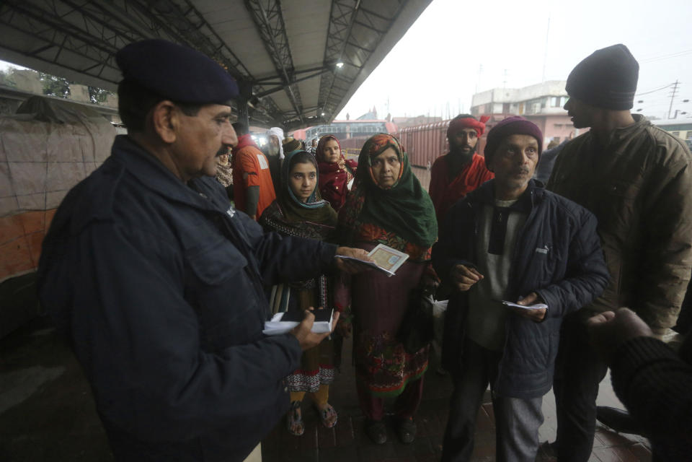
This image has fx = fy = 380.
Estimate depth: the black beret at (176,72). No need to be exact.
76 cm.
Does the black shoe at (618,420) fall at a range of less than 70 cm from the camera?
No.
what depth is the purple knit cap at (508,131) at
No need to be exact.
119 cm.
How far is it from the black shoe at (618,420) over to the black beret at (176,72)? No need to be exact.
200 cm.
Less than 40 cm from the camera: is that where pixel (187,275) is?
No.
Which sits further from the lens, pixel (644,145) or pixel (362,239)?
Pixel (362,239).
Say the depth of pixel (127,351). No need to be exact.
67 cm.
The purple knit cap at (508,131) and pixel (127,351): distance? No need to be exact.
116 cm.
